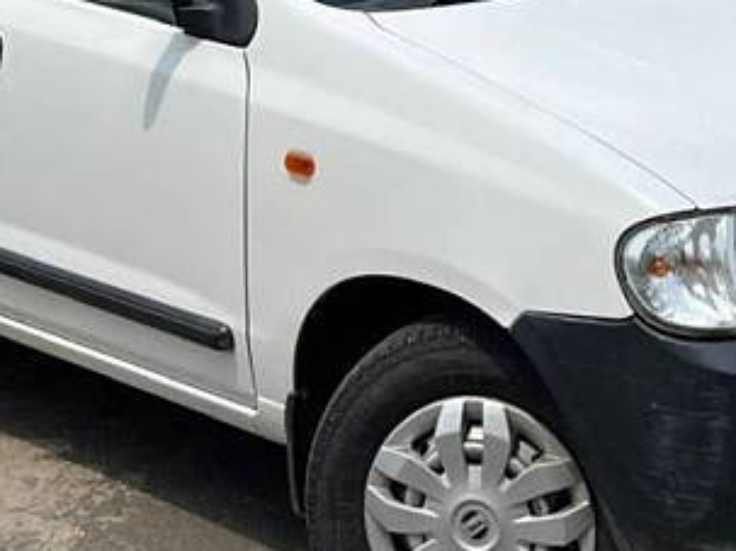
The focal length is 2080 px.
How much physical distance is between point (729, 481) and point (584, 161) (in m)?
0.59

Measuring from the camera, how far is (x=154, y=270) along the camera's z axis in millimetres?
4384

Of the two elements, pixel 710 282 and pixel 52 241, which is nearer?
pixel 710 282

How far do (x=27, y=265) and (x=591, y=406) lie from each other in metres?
1.62

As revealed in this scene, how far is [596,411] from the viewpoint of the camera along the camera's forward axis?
3549 millimetres

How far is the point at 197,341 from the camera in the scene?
431cm

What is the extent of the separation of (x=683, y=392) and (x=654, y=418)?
2.9 inches

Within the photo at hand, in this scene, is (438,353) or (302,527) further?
(302,527)

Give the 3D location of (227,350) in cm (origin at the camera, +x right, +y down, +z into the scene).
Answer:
(-29, 15, 426)

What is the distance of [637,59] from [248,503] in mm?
1605

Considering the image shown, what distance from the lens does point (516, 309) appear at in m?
3.62

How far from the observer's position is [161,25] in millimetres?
4327

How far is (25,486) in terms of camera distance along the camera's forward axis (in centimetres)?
507

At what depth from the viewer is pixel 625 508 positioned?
11.7 ft

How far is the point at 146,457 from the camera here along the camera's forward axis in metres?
5.22

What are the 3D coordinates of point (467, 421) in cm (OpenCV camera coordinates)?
(18, 26, 380)

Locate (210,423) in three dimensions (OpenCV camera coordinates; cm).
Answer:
(-41, 38, 541)

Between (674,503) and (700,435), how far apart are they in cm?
14

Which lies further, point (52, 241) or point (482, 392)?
point (52, 241)

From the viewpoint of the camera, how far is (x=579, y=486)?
145 inches

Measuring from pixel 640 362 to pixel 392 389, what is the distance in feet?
1.88
